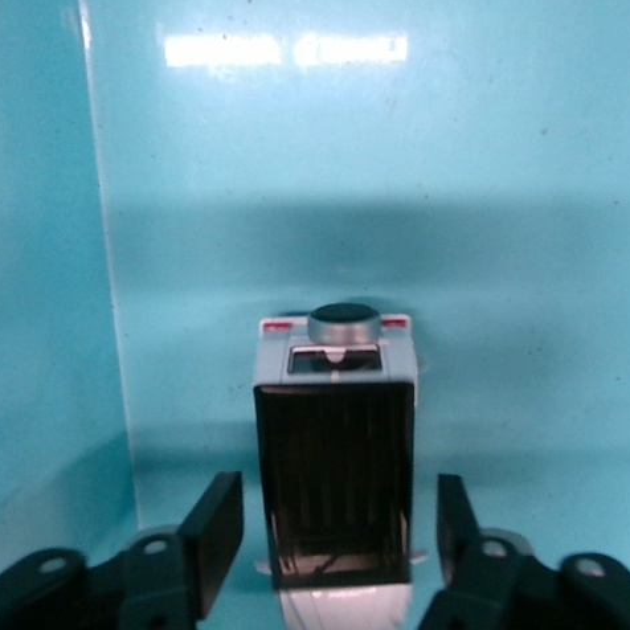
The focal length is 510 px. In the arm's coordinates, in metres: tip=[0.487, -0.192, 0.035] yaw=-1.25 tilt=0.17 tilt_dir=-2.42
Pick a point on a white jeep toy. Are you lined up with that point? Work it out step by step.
White jeep toy: at (334, 446)
Going straight down, the gripper lands at: (342, 500)
Error right in the picture: about -0.002 m
Error up in the picture: about 0.026 m
Picture right, in the arm's axes = (cos(yaw), sin(yaw)) = (cos(-1.25), sin(-1.25)) = (0.315, -0.949)
Picture up, in the arm's axes = (-sin(yaw), cos(yaw)) = (0.949, 0.315)
Move = error right * picture right + error up * picture up = -0.002 * (0.315, -0.949) + 0.026 * (0.949, 0.315) = (0.024, 0.010) m
Target = tip + move = (0.487, -0.192) + (0.024, 0.010) = (0.511, -0.182) m
Length of the move = sqrt(0.024^2 + 0.010^2) = 0.026 m
Lined up (within 0.02 m)? 0.026 >= 0.02, so no
